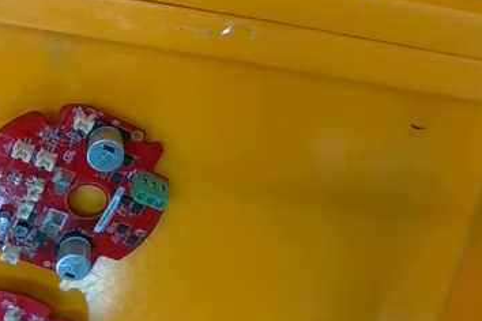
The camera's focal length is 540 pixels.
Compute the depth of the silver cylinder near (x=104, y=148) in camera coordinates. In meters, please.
0.233 metres
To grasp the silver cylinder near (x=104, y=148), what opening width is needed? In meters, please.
0.015 metres
